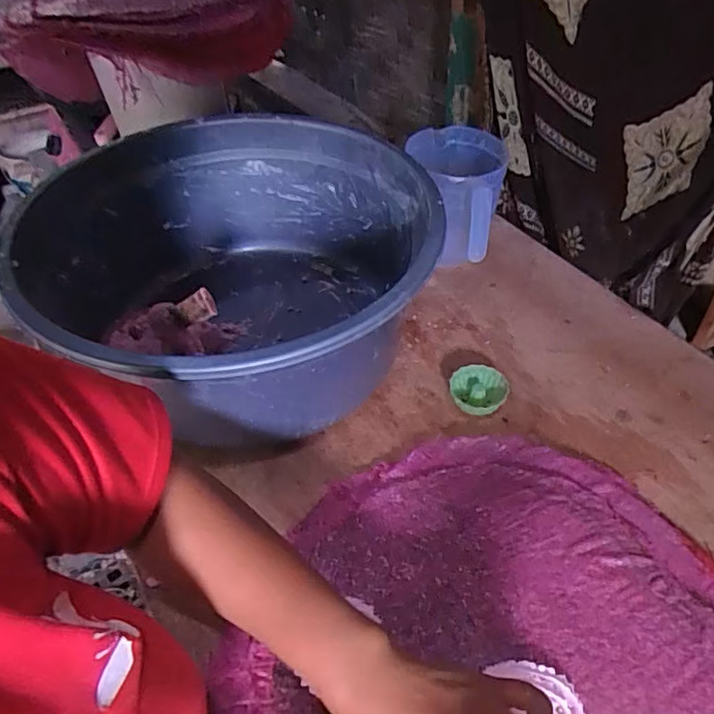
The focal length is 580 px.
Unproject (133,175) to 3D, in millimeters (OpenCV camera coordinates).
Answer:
(-257, -208, 697)

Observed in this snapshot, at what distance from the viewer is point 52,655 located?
241mm

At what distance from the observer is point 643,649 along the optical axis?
16.71 inches

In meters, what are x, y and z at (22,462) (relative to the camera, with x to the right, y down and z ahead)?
(-0.149, 0.048, 0.263)

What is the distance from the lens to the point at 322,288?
76.5cm

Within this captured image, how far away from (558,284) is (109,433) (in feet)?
2.032

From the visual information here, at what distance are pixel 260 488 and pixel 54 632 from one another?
0.318m

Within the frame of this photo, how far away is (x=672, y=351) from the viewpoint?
2.219 ft

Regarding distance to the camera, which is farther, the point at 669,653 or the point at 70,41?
the point at 70,41

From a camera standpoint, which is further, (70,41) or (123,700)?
(70,41)

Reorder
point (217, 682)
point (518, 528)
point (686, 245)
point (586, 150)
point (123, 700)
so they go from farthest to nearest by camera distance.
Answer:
point (586, 150), point (686, 245), point (518, 528), point (217, 682), point (123, 700)

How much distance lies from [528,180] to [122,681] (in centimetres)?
78.9

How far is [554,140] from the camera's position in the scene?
763 millimetres

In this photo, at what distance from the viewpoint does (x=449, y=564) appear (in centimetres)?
48.9

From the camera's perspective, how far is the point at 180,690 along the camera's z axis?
0.307 metres

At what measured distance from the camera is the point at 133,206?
0.708 meters

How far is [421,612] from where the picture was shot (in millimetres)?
460

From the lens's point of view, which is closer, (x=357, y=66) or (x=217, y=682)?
(x=217, y=682)

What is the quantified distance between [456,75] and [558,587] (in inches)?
35.38

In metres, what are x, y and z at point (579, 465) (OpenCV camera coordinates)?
(0.217, 0.106, 0.550)

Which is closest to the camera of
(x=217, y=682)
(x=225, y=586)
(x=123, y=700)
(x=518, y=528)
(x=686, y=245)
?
(x=123, y=700)

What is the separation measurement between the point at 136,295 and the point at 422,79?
2.617ft

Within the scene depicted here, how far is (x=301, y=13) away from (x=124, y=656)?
1.587 meters
